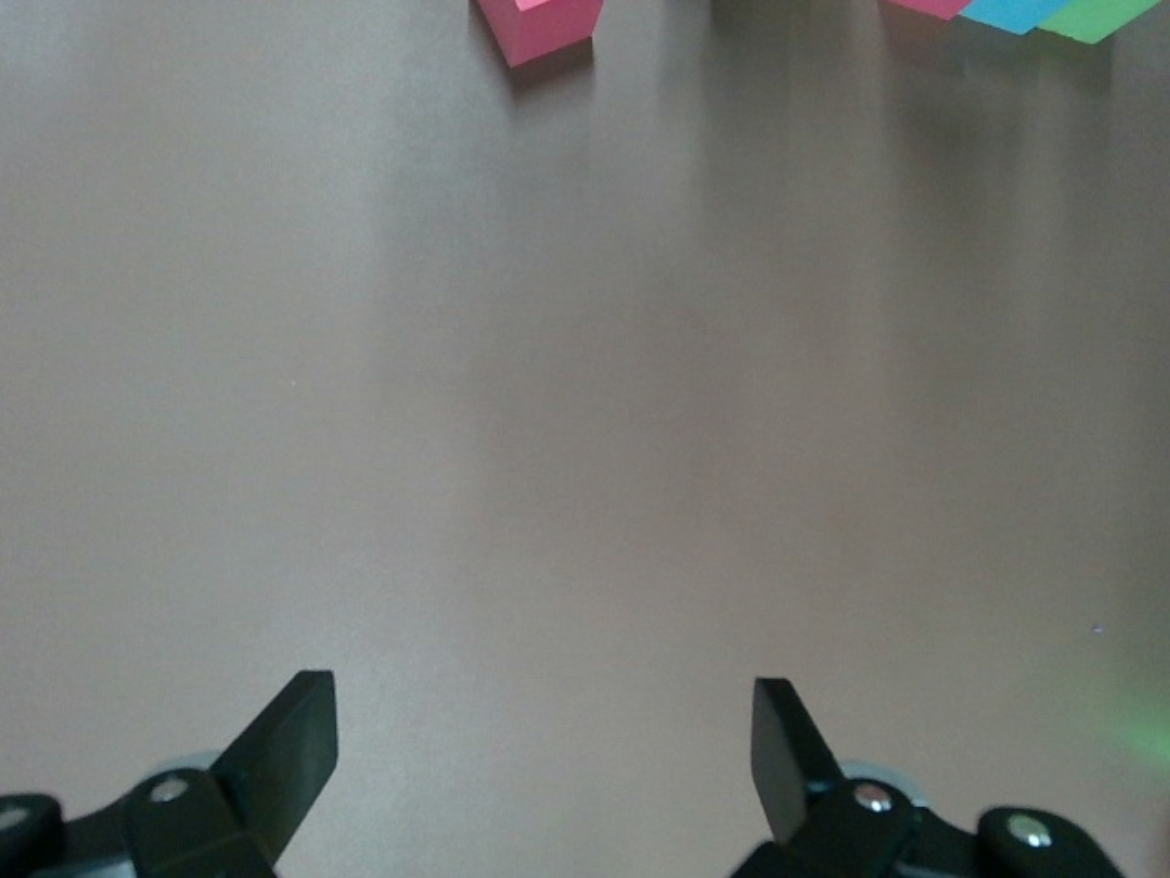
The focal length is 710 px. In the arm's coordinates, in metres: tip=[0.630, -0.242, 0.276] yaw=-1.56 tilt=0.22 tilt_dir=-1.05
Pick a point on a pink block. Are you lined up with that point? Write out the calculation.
Pink block: at (531, 28)
Going straight down, the gripper lands at: (486, 557)
Offset right in the picture ~ 0.026 m
Offset up in the picture ~ 0.311 m
Picture right, in the arm's axes = (cos(yaw), sin(yaw)) = (cos(-1.56), sin(-1.56)) = (0.011, -1.000)
Picture up, in the arm's axes = (-sin(yaw), cos(yaw)) = (1.000, 0.011)
Move = offset right * picture right + offset up * picture up = 0.026 * (0.011, -1.000) + 0.311 * (1.000, 0.011) = (0.311, -0.023) m
Target = tip + move = (0.630, -0.242) + (0.311, -0.023) = (0.941, -0.265) m
Distance to move = sqrt(0.311**2 + (-0.023)**2) = 0.312 m
Lined up (within 0.02 m)? 0.312 >= 0.02, so no
